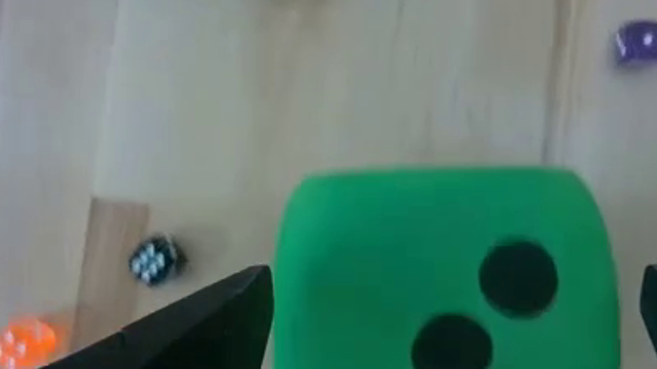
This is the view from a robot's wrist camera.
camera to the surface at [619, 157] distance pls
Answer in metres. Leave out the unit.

0.180

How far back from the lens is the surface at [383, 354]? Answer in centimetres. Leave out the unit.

11.3

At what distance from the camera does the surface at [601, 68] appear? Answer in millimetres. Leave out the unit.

183

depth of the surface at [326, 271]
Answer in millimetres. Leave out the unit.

117

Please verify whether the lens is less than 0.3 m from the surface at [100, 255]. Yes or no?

yes

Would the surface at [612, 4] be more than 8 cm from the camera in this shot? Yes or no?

yes

